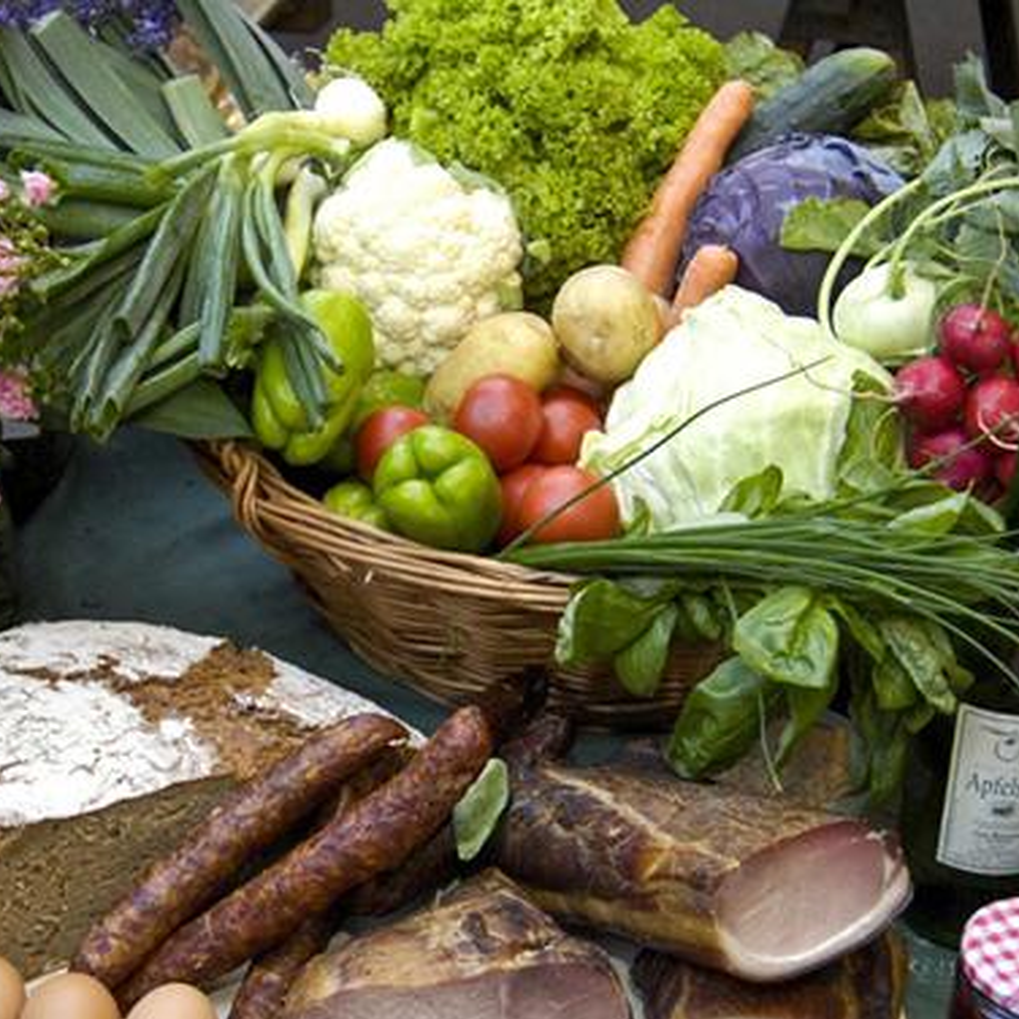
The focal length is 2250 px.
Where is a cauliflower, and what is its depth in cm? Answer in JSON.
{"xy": [418, 253], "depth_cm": 128.8}
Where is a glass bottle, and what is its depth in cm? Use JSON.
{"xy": [1009, 695], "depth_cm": 97.9}
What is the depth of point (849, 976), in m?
0.970
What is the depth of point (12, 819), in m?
1.030
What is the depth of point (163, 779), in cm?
105.4
